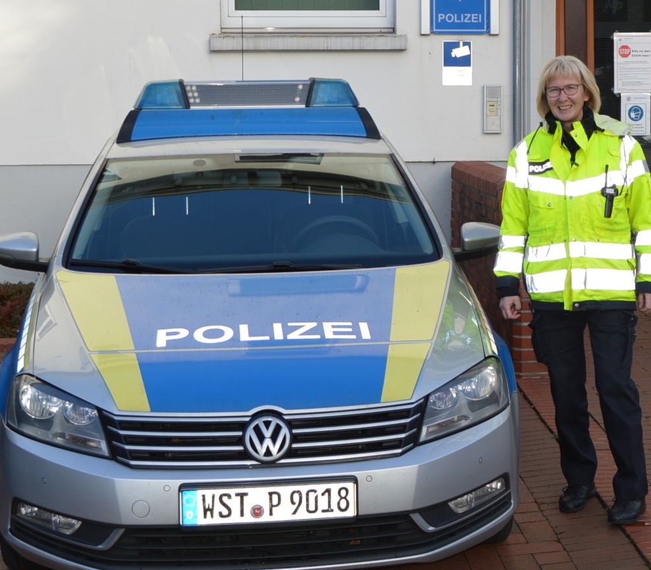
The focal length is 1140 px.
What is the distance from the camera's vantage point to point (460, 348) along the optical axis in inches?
155

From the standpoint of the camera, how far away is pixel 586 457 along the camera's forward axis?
15.5ft

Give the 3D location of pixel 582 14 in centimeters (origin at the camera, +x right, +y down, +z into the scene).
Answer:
(210, -221, 929)

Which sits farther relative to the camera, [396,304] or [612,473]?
[612,473]

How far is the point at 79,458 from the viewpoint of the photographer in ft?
11.8

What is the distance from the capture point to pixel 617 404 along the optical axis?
4482 mm

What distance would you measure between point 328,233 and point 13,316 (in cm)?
399

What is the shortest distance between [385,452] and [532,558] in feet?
3.43

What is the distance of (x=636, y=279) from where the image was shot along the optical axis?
174 inches

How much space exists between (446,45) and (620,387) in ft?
17.0

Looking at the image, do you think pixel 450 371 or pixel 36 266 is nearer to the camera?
pixel 450 371

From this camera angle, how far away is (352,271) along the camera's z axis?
4463mm

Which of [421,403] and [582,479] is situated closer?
[421,403]

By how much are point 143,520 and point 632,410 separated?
80.2 inches

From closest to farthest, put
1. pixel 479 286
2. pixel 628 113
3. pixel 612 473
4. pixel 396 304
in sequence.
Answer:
pixel 396 304 → pixel 612 473 → pixel 479 286 → pixel 628 113

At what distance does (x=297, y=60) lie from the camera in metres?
9.07

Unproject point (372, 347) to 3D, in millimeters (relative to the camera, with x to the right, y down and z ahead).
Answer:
(156, 209, 3837)

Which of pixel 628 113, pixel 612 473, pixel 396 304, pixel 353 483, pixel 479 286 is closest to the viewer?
pixel 353 483

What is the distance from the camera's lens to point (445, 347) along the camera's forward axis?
3915mm

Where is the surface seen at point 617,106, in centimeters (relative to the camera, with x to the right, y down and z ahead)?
(241, -147, 937)

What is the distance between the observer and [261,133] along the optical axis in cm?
544

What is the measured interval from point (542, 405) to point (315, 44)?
13.1ft

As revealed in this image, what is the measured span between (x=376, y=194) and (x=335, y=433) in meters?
1.74
